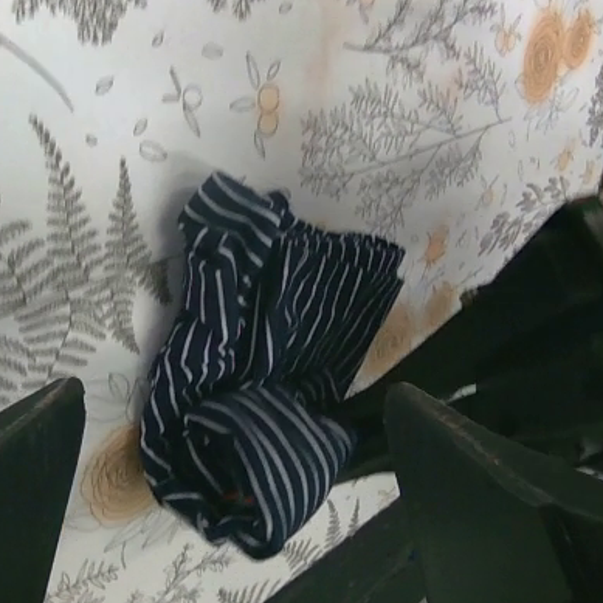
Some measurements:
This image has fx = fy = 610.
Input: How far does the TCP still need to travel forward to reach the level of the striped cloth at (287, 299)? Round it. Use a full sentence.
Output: Along the tool axis, the striped cloth at (287, 299) sits beyond the tool tip by 2 inches.
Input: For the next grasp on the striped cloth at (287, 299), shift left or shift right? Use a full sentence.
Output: To grasp the striped cloth at (287, 299), the jaws have to slide right.
